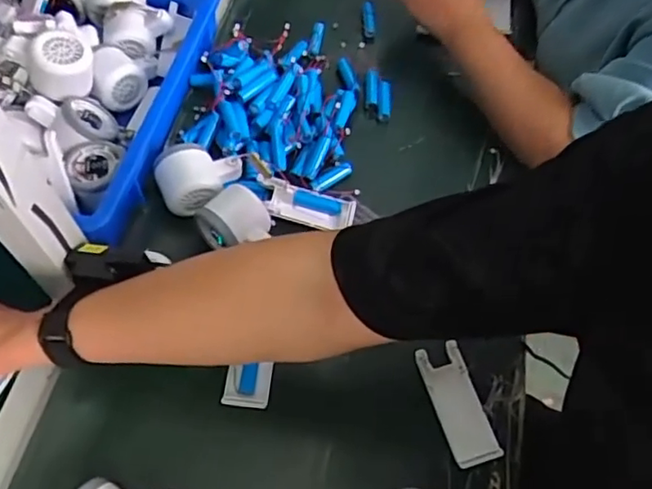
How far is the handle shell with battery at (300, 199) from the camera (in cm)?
61.3
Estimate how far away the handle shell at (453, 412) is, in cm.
53.1
